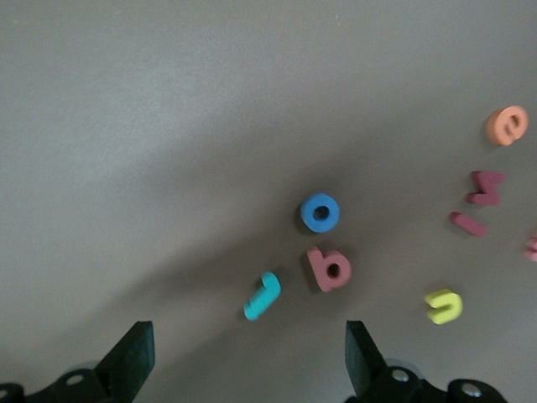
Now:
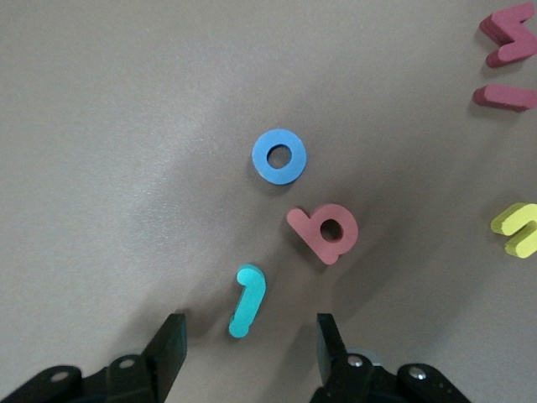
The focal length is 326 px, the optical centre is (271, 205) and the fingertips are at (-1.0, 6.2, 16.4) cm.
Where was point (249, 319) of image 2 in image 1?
[261, 310]
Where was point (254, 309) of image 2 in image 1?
[266, 304]
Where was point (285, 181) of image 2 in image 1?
[318, 231]
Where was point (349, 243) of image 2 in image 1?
[341, 282]
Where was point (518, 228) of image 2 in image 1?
[440, 305]
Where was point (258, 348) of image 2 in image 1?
[256, 329]
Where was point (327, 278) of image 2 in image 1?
[317, 298]
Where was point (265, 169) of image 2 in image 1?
[309, 218]
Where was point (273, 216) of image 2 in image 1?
[299, 247]
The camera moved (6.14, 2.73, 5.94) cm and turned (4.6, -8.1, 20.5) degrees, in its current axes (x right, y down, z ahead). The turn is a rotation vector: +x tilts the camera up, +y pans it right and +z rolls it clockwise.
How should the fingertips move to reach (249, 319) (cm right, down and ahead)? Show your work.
Match in image 1: (261, 310)
Lens distortion: small
With the camera's turn undone = (261, 310) rotated by (-4.6, 8.1, -20.5) degrees = (351, 329)
Parallax in x = 351 − 249 = 102 px
Pixels from centre = 351 − 271 = 80 px
Depth = (focal length × move right − pixels from centre × move ahead) / parallax = (326 × 6.14 − 80 × 5.94) / 102 = (2001.64 − 475.2) / 102 = 1526.44 / 102 = 15.0 cm
Right of the camera = (x − centre x) × depth / focal length = (249 − 271) × 15.0 / 326 = -1.0 cm
Down from the camera = (y − centre y) × depth / focal length = (319 − 205) × 15.0 / 326 = 5.2 cm
From the fingertips = (right, down, depth) − fingertips = (-1.0, 5.2, 15.0) − (-1.0, 6.2, 16.4) = (0.0, -1.0, -1.4) cm
Between the fingers? maybe
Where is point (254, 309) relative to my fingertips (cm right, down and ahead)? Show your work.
Match in image 1: (266, 304)
Lens distortion: small
With the camera's turn undone = (266, 304) rotated by (-4.6, 8.1, -20.5) degrees = (353, 322)
Parallax in x = 353 − 254 = 99 px
Pixels from centre = 353 − 271 = 82 px
Depth = (focal length × move right − pixels from centre × move ahead) / parallax = (326 × 6.14 − 82 × 5.94) / 99 = (2001.64 − 487.08) / 99 = 1514.56 / 99 = 15.3 cm
Right of the camera = (x − centre x) × depth / focal length = (254 − 271) × 15.3 / 326 = -0.8 cm
Down from the camera = (y − centre y) × depth / focal length = (309 − 205) × 15.3 / 326 = 4.9 cm
From the fingertips = (right, down, depth) − fingertips = (-0.8, 4.9, 15.3) − (-1.0, 6.2, 16.4) = (0.2, -1.3, -1.1) cm
Between the fingers? maybe
